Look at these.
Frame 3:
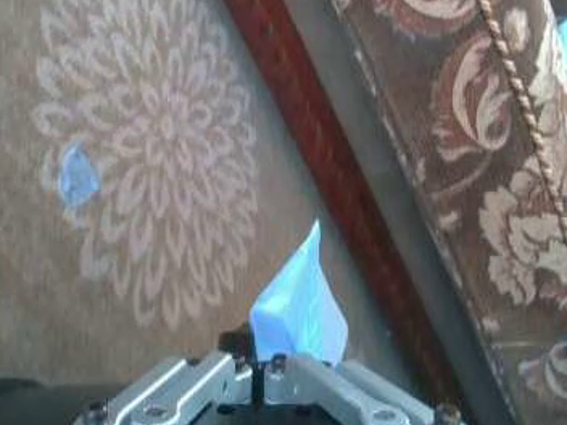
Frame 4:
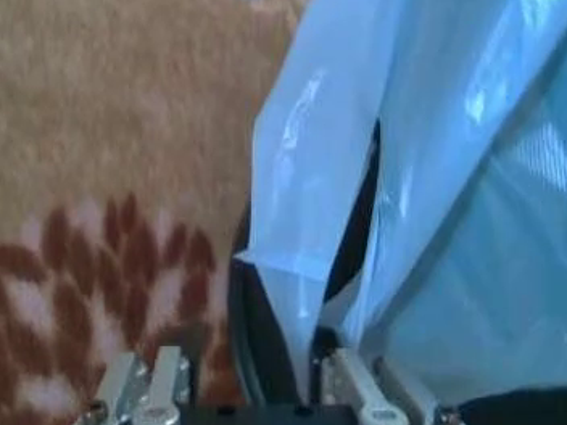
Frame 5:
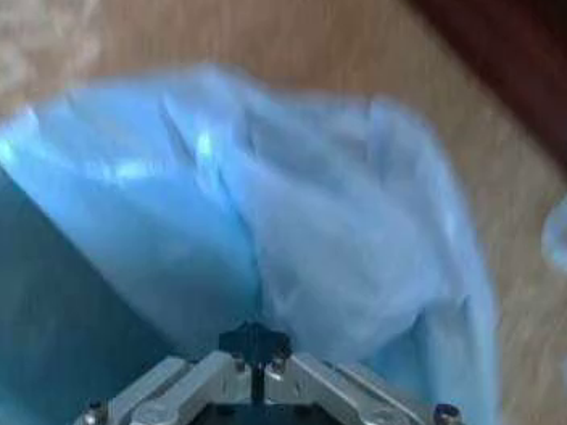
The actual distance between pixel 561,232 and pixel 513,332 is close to 91mm.
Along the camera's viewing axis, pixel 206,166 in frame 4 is 388mm out.
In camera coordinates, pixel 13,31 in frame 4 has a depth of 357mm.
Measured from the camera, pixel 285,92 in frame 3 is 869mm away.
